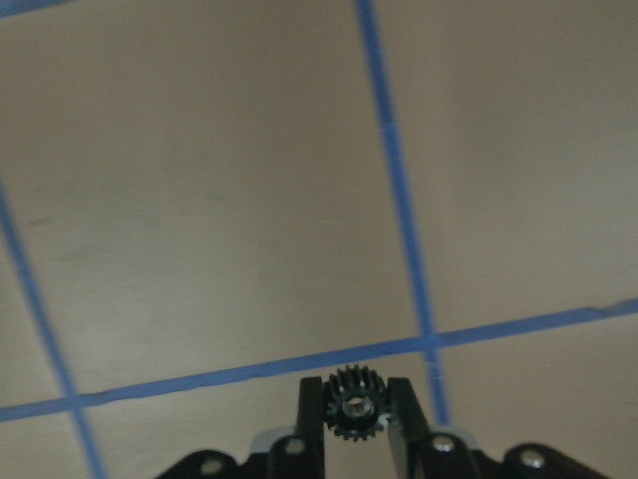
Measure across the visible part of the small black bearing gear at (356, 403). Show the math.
True span: about 2.3 cm
Edge pixels: (356, 365), (356, 440)
Span in the image = 440 - 365 = 75 px
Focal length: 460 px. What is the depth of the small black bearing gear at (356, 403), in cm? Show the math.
Distance = focal length * true span / span in the image = 460 * 2.3 / 75 = 14.1 cm
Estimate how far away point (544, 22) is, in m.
0.257
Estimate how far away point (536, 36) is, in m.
0.258
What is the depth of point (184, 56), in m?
0.261
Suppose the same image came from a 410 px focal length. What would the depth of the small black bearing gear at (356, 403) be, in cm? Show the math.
Distance = focal length * true span / span in the image = 410 * 2.3 / 75 = 12.6 cm
